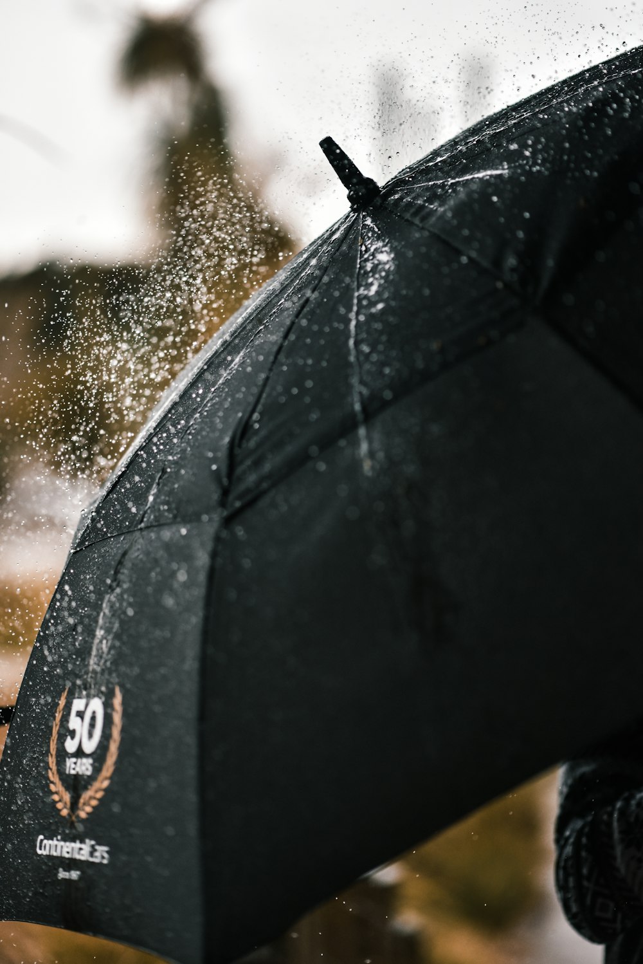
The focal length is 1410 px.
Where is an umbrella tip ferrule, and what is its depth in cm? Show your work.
Location: (350, 176)
Edges: (323, 138), (370, 203)
Apparent span = sqrt((370 - 323)**2 + (203 - 138)**2) = 80 px
Real span ~ 7.0 cm
Depth = focal length * real span / apparent span = 1410 * 7.0 / 80 = 123.4 cm
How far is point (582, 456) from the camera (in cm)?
95.2
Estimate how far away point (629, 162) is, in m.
1.058
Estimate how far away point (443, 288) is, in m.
1.043
